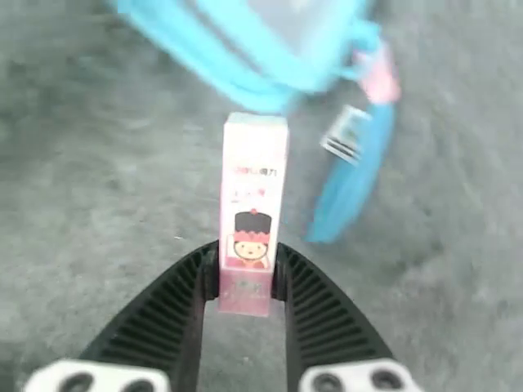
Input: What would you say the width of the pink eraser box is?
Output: 19 millimetres
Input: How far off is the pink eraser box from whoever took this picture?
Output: 111 millimetres
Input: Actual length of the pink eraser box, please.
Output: 66 millimetres
